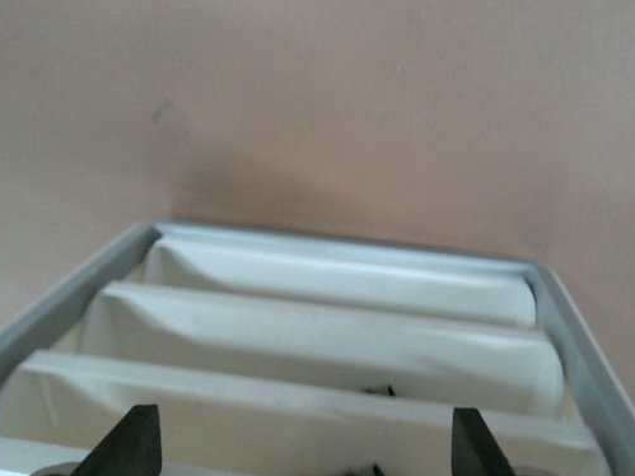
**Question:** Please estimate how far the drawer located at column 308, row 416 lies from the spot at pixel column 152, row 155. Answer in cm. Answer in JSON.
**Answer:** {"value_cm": 22.2}

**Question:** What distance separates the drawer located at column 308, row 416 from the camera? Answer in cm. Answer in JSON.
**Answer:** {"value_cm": 21.0}

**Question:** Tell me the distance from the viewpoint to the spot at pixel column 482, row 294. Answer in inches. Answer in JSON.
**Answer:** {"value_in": 12.4}

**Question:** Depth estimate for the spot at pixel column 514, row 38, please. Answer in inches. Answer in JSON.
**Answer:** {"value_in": 10.8}

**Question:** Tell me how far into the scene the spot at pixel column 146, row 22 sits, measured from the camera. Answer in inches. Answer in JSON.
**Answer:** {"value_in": 12.2}

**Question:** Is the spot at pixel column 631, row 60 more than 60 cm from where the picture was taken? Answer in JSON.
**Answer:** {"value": false}

